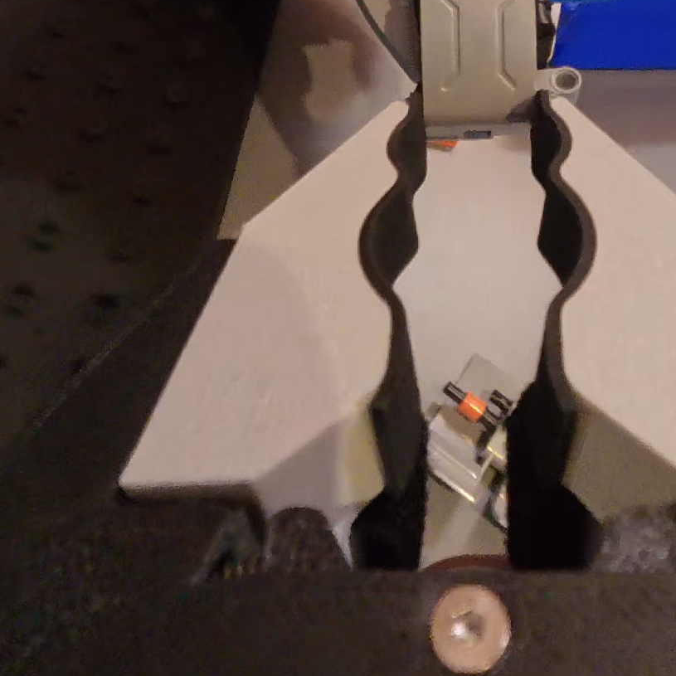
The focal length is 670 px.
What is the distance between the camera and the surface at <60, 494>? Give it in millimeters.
74 mm.
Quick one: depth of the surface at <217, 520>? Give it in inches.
2.7 in.
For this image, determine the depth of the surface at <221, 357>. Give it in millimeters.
82 mm.
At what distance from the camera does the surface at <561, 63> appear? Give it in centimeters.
31.1 cm.
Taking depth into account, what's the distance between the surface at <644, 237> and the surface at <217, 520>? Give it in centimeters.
6.2 cm.
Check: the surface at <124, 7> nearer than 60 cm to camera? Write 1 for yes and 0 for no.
1
